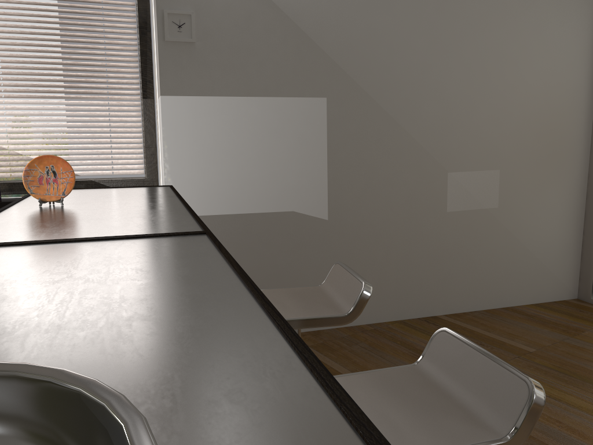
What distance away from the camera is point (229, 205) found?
3.40 m

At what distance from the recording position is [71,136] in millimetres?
3328

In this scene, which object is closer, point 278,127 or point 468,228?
point 278,127

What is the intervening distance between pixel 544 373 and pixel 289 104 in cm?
229

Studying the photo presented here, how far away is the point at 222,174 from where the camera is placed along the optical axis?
3.35m

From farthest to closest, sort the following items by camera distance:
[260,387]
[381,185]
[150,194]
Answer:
[381,185] > [150,194] > [260,387]

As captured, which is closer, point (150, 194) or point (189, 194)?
point (150, 194)

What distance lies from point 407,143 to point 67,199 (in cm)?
241

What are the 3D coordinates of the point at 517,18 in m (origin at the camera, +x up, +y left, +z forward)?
(1.52, -1.65, 3.84)

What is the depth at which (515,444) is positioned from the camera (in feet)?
3.62

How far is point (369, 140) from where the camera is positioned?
11.9ft

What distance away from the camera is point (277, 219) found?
3.52 metres

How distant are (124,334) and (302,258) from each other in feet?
9.71

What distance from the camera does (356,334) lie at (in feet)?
12.0

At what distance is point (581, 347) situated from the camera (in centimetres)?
341

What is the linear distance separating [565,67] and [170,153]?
10.2ft

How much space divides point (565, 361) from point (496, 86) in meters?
2.01

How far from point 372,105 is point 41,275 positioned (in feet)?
9.74

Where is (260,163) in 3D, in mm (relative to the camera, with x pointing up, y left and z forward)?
(395, 237, 3420)

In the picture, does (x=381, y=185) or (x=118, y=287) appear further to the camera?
(x=381, y=185)

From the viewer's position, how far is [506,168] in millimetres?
4013

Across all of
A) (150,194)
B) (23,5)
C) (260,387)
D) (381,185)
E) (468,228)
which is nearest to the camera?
(260,387)

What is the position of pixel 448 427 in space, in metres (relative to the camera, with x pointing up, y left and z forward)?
(-0.46, -0.34, 1.15)
